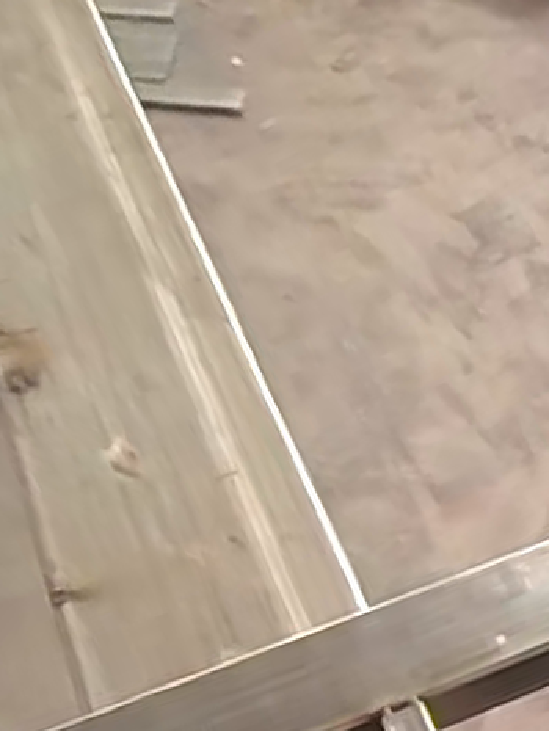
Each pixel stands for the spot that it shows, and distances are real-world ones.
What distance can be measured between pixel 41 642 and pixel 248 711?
37.21 inches

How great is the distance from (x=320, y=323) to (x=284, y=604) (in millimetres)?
1071

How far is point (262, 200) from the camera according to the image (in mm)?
1843

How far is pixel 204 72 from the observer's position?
2.086 metres

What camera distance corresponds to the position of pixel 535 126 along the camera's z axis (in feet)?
6.233

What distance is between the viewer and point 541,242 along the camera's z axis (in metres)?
1.698

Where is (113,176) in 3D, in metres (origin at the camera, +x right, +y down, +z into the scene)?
(-0.107, -0.125, 0.799)

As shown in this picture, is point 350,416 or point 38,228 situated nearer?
point 38,228

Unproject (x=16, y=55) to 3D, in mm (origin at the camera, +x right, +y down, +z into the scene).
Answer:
(-192, -229, 905)

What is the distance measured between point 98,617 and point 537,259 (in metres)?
1.244

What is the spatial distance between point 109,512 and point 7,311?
17.6cm

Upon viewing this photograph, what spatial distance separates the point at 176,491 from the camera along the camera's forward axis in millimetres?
607

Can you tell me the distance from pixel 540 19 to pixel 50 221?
1.553 metres

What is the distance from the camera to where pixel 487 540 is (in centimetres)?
136.8

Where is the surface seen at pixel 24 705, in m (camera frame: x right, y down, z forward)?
(-0.293, 0.397, 1.305)

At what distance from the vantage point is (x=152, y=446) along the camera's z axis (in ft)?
2.064

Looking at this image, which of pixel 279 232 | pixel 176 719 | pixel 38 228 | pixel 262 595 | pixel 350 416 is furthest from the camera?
pixel 279 232

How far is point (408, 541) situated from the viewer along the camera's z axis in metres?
1.374

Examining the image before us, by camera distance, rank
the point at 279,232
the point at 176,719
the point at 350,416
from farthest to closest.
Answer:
the point at 279,232 → the point at 350,416 → the point at 176,719

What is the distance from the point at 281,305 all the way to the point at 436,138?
459 mm

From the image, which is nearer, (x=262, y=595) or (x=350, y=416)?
(x=262, y=595)

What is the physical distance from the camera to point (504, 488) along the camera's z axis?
4.659 feet

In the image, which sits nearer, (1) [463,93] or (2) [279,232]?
(2) [279,232]
